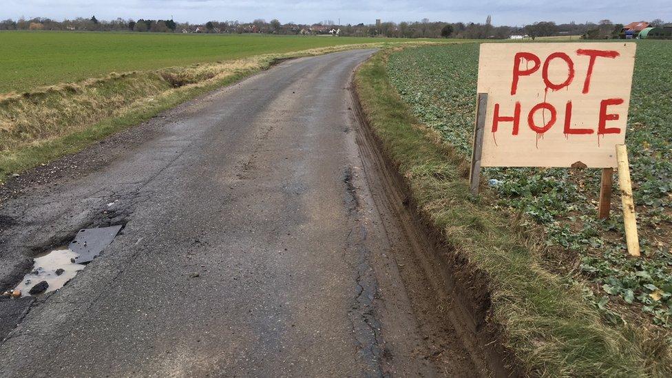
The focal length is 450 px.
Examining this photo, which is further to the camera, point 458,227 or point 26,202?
point 26,202

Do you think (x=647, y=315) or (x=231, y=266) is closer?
(x=647, y=315)

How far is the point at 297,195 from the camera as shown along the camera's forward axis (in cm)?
611

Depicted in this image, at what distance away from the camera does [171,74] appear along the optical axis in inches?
852

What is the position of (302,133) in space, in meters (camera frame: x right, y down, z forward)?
(-0.74, -1.24, 9.95)

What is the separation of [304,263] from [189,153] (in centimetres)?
492

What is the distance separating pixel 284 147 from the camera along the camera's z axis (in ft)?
28.5

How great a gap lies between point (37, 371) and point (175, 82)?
20.1m

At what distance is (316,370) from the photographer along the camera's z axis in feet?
9.30

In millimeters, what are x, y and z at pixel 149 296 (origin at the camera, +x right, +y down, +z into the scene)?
(-1535, 885, 3688)

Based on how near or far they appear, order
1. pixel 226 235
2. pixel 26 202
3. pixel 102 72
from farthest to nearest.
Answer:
1. pixel 102 72
2. pixel 26 202
3. pixel 226 235

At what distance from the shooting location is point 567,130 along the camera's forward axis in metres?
4.66

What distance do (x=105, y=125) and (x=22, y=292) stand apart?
768 centimetres

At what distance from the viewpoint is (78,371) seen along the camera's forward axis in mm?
2852

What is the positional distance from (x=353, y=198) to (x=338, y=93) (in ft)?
36.3

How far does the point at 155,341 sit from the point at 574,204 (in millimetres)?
4659

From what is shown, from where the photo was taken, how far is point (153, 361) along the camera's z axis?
2.93m

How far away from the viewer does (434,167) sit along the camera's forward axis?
6.26 meters

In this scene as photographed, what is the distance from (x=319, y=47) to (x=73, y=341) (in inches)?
2185

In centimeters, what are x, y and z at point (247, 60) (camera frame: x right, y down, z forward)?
(-598, -866, 3023)

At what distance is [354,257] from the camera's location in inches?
171

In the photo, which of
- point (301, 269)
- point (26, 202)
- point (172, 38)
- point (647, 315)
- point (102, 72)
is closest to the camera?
point (647, 315)
